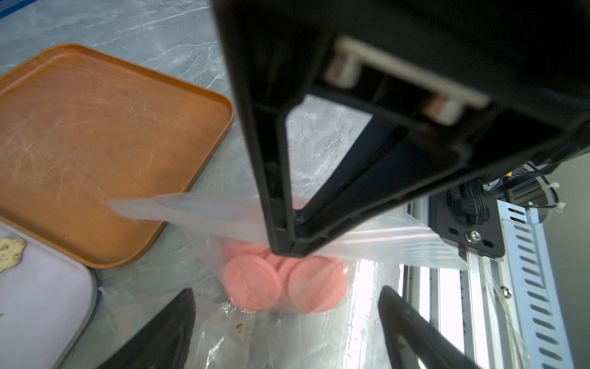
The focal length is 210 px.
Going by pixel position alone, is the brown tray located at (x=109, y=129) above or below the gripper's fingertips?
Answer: above
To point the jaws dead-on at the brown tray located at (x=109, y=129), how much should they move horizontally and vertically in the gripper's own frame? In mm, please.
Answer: left: 221mm, up: 25mm
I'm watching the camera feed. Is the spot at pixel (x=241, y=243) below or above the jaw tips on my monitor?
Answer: above
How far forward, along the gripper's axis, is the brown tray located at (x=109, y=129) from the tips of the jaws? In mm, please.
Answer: 193mm
